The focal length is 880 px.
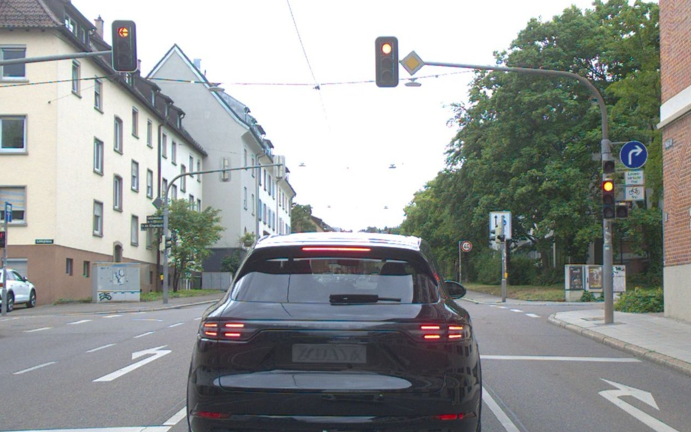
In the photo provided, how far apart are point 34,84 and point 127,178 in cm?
1048

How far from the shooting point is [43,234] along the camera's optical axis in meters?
37.7

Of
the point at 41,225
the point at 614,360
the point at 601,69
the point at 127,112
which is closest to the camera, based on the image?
the point at 614,360

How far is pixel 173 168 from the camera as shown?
59.1 meters

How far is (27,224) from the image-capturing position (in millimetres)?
37784

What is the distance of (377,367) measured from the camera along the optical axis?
5283 millimetres

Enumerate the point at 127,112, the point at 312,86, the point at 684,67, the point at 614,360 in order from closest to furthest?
the point at 614,360 → the point at 684,67 → the point at 312,86 → the point at 127,112

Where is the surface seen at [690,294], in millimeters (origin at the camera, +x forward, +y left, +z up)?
(17943, -7257, -1558)

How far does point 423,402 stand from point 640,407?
15.0 feet

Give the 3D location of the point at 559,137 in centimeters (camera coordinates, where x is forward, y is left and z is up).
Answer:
(4155, -1022, 358)

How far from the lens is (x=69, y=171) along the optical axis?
39.2 meters

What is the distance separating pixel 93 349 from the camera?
53.1 ft

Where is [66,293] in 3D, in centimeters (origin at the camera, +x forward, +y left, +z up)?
(3859, 1203, -320)

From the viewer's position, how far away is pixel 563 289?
1671 inches

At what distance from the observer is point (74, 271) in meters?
39.7

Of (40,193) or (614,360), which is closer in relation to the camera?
(614,360)

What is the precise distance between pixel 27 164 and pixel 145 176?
14.0 m

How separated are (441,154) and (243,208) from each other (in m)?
16.7

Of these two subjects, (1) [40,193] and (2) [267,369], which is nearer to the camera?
(2) [267,369]

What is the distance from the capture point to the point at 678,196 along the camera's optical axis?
18750mm

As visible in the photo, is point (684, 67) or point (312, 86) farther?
point (312, 86)

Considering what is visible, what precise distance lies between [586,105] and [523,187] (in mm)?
4988

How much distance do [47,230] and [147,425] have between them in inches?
1244
